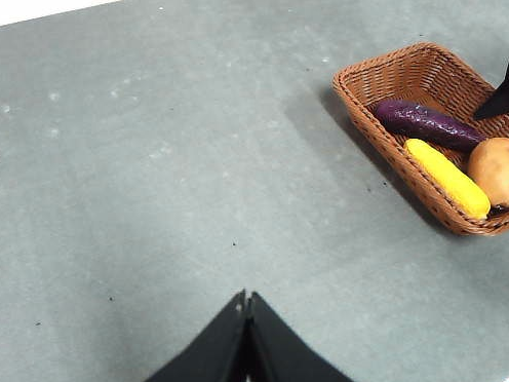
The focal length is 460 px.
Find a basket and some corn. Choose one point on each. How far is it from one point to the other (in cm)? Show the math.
Basket: pixel (363, 120), depth ≈ 56.8 cm
Corn: pixel (445, 177), depth ≈ 53.2 cm
Difference across the image ≈ 11.1 cm
Depth difference = 56.8 - 53.2 = 3.6 cm
Total distance = sqrt(difference across the image^2 + depth difference^2) = sqrt(11.1^2 + 3.6^2) = 11.7 cm
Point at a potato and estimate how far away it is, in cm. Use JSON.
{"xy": [497, 168], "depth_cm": 53.0}
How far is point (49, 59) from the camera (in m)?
0.685
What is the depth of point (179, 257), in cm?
51.1
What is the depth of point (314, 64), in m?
0.713
